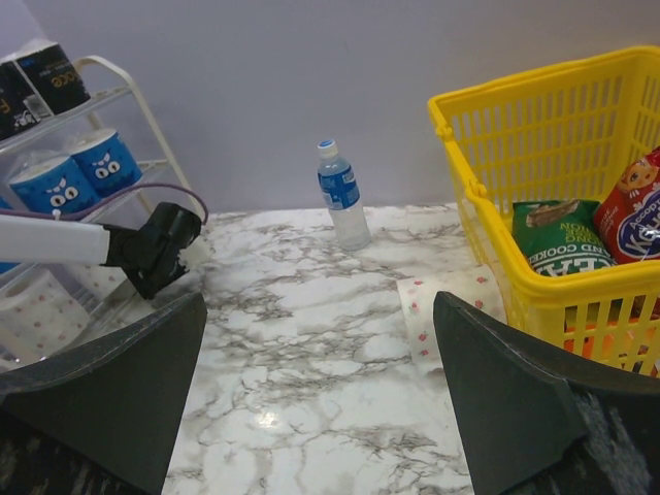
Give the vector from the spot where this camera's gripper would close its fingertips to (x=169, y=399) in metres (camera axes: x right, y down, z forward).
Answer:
(-0.042, 0.024, -0.032)

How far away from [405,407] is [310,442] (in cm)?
12.3

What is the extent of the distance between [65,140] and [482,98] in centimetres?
74.4

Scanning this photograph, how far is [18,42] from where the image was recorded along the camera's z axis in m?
0.840

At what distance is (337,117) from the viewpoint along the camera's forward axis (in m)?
0.790

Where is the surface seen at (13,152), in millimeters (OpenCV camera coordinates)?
(-497, -152, 623)

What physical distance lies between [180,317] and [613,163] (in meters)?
0.747

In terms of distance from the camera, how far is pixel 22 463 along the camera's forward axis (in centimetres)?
6.4

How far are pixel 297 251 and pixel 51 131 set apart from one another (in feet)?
1.529

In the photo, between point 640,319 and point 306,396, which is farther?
point 306,396

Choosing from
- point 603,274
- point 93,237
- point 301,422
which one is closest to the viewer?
point 603,274

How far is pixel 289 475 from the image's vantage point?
0.464 metres

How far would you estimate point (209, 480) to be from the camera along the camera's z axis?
484 mm

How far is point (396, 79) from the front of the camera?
712mm

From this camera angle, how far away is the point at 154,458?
10.7cm

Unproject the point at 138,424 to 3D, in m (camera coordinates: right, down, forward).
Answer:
(-0.048, 0.043, 0.099)

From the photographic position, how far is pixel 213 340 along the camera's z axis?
676 mm

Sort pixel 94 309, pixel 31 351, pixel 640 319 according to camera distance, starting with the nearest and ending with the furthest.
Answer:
1. pixel 640 319
2. pixel 31 351
3. pixel 94 309

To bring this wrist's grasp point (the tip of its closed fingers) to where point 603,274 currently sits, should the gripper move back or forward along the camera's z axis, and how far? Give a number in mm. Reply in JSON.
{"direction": "forward", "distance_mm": 120}

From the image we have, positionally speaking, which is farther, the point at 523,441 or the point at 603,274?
the point at 603,274

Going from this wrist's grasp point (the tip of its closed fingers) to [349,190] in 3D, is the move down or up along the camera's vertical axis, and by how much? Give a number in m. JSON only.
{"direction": "up", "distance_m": 0.123}

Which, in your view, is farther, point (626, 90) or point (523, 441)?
point (626, 90)

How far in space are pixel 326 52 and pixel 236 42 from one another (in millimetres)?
179

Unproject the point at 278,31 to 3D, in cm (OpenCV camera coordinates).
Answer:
(-9.7, -39.3, 72.4)

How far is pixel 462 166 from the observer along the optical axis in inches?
17.51

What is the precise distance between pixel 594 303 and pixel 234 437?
0.441 metres

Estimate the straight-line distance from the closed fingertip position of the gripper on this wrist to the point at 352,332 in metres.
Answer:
0.476
